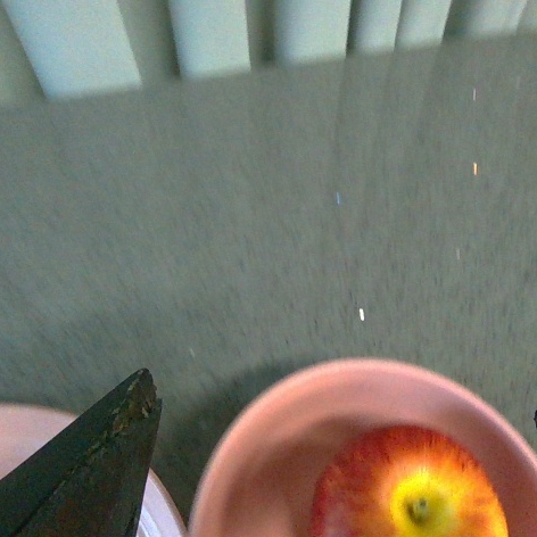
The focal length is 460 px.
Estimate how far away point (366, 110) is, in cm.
42.0
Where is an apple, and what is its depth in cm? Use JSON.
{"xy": [403, 486], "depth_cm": 15.5}
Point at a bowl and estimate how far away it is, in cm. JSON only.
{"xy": [254, 497], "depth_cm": 19.4}
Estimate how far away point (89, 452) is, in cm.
7.2
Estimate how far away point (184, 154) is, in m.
0.366
